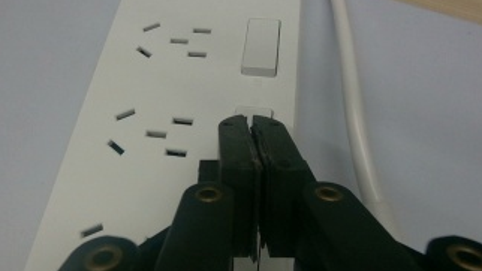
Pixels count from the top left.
Question: Looking at the picture, what's the actual width of the white rocker switch at (258, 56), in mm? Leave out the unit.
Answer: 13

Question: Could you estimate how far the power strip is from the camera, in mm? Leave out the unit.
Answer: 133

Question: Checking: how far is the white rocker switch at (258, 56) from my camera right now, in mm? Leave out the unit.
Answer: 131

